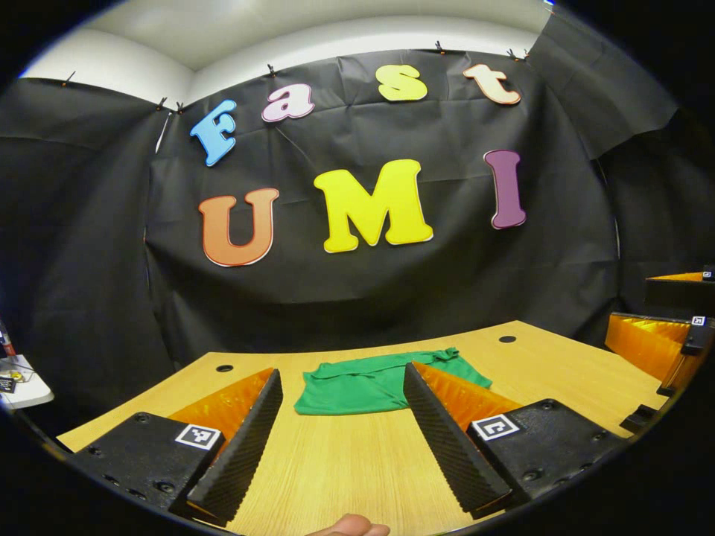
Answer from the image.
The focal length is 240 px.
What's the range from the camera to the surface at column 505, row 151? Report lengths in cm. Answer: 64.7 cm
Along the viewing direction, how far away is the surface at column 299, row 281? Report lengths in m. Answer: 0.750 m
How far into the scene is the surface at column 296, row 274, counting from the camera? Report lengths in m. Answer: 0.750 m
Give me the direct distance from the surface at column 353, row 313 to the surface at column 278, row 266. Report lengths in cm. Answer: 29.9 cm
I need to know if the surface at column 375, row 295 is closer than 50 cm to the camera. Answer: no
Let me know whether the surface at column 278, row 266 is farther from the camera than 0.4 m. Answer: yes
